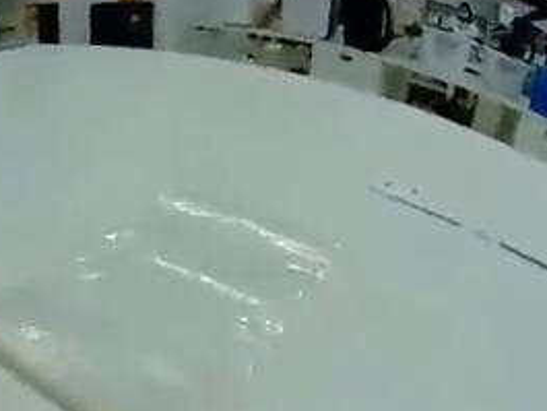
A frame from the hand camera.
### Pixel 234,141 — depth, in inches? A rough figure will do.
Around 23 inches.

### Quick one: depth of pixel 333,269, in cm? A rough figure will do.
Around 35 centimeters.

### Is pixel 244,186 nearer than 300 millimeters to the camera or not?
No.

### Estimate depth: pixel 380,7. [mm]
Around 2334 millimeters.

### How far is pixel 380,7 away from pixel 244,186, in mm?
Around 2310 millimeters.

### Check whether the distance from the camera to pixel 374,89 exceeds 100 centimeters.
Yes.

